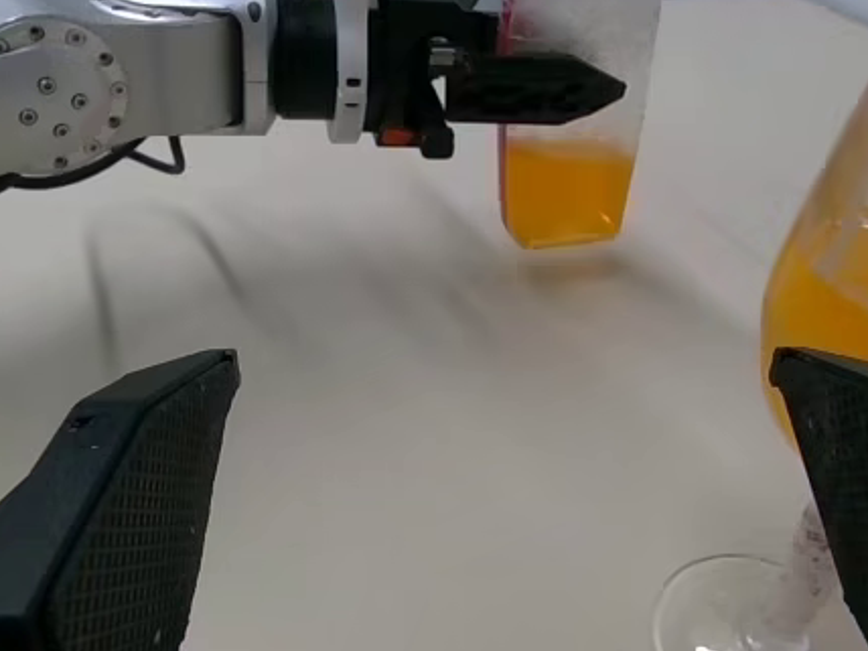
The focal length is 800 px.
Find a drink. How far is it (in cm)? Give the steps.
Position in the image: (564, 185)
Endpoints: (502, 191), (626, 195)
Apparent size = √((626 − 502)² + (195 − 191)²) = 124 px
Physical size ≈ 5.9 cm
Distance from the camera = focal length × physical size / apparent size = 800 × 5.9 / 124 = 38.1 cm
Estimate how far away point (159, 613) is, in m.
0.074
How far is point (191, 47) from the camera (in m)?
0.286
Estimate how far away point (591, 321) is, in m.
0.365
